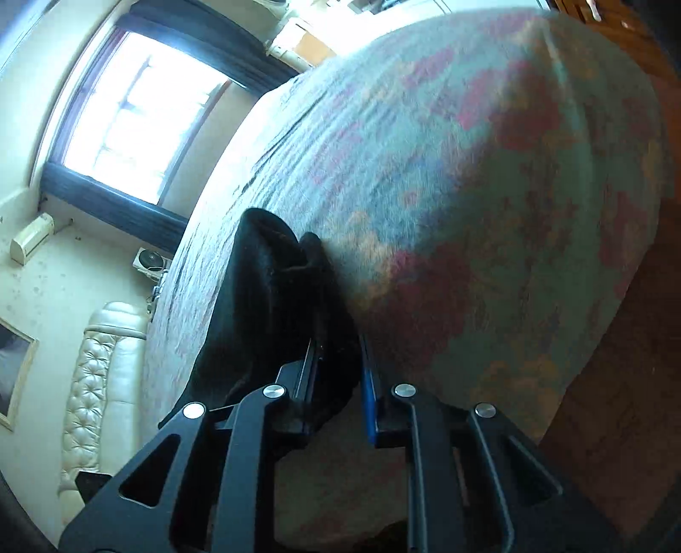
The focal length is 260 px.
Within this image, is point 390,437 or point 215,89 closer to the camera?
point 390,437

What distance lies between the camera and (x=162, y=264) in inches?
100.30

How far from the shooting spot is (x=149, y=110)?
2073mm

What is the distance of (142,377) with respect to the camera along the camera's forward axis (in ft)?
4.180

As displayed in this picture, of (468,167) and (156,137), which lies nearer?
(468,167)

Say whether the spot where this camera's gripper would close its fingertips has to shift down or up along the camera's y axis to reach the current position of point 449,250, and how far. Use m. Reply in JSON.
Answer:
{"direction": "up", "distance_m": 0.048}

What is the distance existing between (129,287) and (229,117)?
7.494ft

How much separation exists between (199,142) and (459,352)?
3.384m

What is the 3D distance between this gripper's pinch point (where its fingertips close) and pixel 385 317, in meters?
0.026

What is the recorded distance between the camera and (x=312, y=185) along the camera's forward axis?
230 millimetres

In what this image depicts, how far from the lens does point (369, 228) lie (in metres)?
0.156

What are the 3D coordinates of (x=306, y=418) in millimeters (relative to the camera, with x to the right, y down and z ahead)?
(-10, 40, 65)

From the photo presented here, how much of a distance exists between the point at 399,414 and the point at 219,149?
10.988ft

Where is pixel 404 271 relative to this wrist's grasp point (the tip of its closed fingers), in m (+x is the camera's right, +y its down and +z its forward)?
(0.031, -0.038, 0.000)

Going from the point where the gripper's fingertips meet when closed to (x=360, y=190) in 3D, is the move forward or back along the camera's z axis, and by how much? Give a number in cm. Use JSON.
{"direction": "forward", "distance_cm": 4.3}

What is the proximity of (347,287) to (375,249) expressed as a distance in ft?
0.089

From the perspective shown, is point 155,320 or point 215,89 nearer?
point 155,320

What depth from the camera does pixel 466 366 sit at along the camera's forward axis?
101mm

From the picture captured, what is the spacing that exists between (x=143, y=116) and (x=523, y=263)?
3767 mm

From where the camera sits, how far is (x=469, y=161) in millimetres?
117

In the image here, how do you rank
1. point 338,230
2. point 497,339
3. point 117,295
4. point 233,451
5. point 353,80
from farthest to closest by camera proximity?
point 117,295 → point 353,80 → point 338,230 → point 497,339 → point 233,451

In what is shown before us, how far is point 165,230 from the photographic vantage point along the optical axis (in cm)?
266.1

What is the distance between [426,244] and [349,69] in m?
0.354

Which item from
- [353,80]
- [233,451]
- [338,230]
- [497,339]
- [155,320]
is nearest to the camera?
[233,451]

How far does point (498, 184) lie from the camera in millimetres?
107

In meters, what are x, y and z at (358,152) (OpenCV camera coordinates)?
(0.014, -0.097, 0.191)

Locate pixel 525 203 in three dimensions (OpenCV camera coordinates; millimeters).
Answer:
(88, -35, 99)
